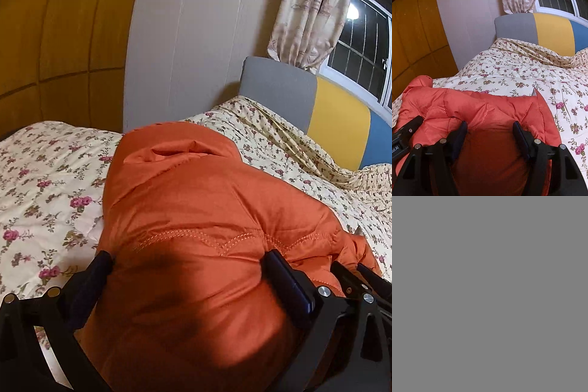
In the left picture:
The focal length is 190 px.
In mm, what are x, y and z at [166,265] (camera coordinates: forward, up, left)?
(83, -33, 14)

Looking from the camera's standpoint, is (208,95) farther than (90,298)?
Yes

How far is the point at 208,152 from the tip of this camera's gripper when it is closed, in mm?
72

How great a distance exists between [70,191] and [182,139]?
20.2 cm

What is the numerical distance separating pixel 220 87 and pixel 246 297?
129.5 centimetres

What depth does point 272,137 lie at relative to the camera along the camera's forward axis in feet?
2.632

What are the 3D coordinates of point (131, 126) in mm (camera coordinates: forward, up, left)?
(1528, 626, 580)

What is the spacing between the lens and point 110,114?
1.301 metres

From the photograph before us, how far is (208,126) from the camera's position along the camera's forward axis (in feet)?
1.854

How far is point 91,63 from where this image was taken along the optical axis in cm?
86.2

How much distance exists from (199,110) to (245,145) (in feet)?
2.683

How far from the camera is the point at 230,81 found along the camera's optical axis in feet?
3.456

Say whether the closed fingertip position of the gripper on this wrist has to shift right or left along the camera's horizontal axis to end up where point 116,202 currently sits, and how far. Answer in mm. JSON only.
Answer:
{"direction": "left", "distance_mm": 48}

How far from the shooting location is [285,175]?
50.1 cm

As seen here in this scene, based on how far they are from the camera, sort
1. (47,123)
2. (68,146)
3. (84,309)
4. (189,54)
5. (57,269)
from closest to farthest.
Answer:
(84,309) < (57,269) < (68,146) < (47,123) < (189,54)

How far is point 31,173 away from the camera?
0.257m

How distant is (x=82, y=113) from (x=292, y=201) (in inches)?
53.60

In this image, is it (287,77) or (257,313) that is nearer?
(257,313)

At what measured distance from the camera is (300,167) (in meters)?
0.794

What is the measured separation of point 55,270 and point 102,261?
0.114 meters

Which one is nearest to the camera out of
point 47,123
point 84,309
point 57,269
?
point 84,309

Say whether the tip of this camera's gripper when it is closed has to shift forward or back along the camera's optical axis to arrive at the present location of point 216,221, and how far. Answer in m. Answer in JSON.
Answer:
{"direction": "back", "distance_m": 0.029}

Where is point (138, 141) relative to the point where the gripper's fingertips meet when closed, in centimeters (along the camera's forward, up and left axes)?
(0.9, 8.2, 4.0)

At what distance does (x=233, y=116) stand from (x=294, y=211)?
70.8cm

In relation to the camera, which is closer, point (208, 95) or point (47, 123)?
point (47, 123)

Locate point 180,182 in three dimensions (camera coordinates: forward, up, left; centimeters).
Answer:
(11.1, 0.8, 1.0)

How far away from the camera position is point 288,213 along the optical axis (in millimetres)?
116
